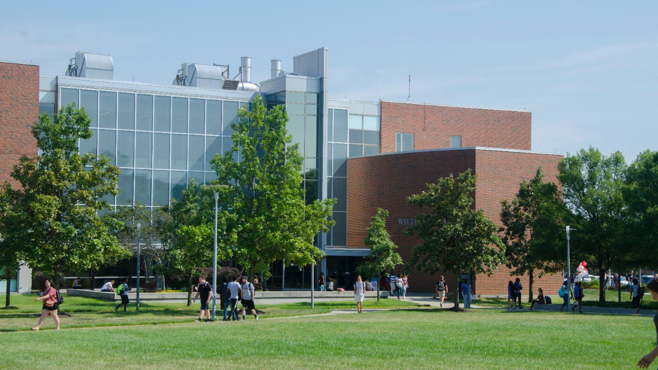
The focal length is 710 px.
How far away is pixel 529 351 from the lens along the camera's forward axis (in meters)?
14.6

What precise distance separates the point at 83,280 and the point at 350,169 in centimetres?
2030

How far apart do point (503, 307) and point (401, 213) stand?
12182 mm

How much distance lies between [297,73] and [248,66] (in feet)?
23.7

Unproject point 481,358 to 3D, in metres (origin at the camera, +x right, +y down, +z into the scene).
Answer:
(2.93, 3.32, 13.66)

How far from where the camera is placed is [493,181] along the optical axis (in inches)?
1810

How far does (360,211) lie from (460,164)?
9467 millimetres

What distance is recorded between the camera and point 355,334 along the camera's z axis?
1795cm

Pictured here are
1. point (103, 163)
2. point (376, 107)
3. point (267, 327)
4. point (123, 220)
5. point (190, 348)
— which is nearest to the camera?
point (190, 348)

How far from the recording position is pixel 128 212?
3941 cm

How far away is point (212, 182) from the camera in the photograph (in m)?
30.6

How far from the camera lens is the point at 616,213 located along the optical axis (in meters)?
37.2

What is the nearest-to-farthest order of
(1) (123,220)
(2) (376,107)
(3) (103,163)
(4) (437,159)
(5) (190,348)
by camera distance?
1. (5) (190,348)
2. (3) (103,163)
3. (1) (123,220)
4. (4) (437,159)
5. (2) (376,107)

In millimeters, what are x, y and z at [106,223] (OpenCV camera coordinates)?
(-8931, 1538, 28625)

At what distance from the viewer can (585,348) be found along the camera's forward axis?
15133mm

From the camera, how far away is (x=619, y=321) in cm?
2389

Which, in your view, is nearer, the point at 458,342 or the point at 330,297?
the point at 458,342

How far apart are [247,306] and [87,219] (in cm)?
752

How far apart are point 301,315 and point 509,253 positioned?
1818cm

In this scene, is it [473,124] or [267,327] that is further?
[473,124]

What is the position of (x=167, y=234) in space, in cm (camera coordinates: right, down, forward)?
(-852, 261, 3756)

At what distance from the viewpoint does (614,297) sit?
5225 centimetres
